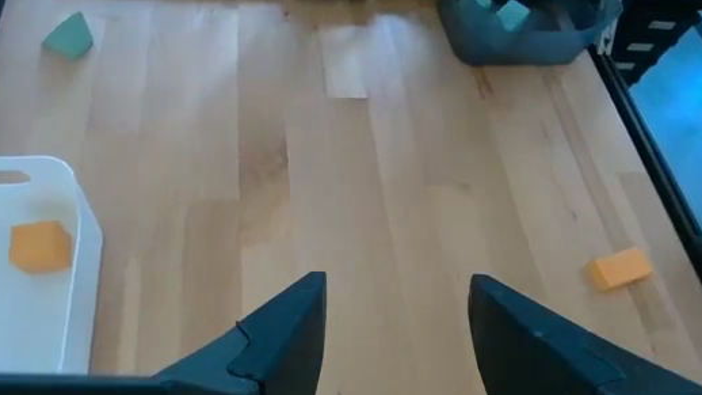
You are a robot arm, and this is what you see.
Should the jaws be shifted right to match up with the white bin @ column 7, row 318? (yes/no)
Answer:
No.
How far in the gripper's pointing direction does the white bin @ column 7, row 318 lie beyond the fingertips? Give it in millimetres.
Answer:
193 mm.
